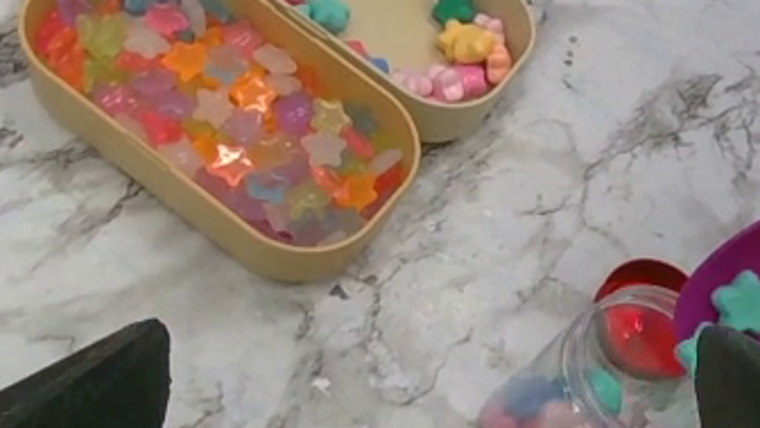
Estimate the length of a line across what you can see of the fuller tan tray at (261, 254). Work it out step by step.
True span ≈ 10.9 cm
Edge pixels: (146, 186), (282, 12)
Apparent span = √((282 − 146)² + (186 − 12)²) = 221 px
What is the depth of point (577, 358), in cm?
32.5
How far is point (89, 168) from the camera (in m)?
0.415
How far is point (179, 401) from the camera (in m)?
0.381
